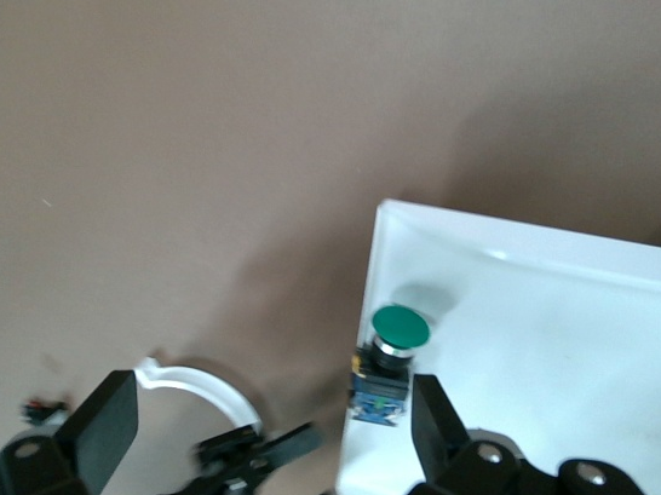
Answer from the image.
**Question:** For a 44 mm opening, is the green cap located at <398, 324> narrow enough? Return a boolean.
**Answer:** True

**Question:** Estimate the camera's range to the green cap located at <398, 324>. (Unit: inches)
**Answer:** Roughly 11.8 in

